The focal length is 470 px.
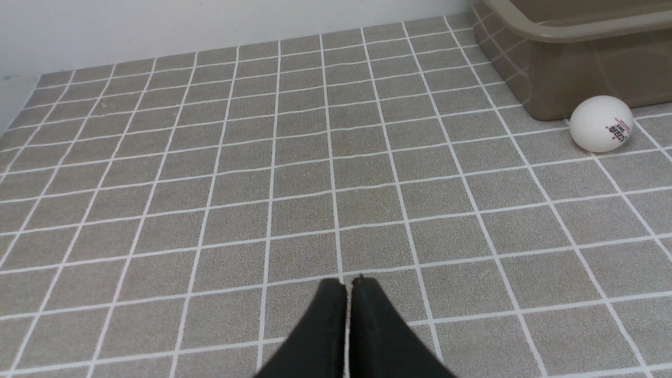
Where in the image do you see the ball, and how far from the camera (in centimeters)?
(601, 124), 34.1 centimeters

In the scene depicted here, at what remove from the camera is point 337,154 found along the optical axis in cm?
38.1

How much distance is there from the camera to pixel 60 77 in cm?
52.2

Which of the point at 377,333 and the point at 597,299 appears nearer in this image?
the point at 377,333

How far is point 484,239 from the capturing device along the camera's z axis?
0.302 meters

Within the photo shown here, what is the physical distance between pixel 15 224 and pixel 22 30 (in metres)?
0.278

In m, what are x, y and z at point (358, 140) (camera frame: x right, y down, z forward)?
(0.017, -0.045, 0.391)

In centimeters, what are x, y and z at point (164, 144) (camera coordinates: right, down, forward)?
(-15.0, -4.3, 40.9)

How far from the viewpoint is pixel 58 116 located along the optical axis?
460 millimetres

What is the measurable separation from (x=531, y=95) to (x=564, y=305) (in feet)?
0.597

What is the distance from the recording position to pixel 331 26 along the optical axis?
54.8cm

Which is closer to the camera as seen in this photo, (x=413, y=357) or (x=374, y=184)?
(x=413, y=357)

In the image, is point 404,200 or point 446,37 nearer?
point 404,200

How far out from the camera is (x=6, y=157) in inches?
16.27

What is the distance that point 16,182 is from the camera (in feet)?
1.260

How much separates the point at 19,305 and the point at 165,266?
87mm

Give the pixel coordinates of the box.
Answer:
(577,67)

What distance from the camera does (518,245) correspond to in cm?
29.6

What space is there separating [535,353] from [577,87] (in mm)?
222
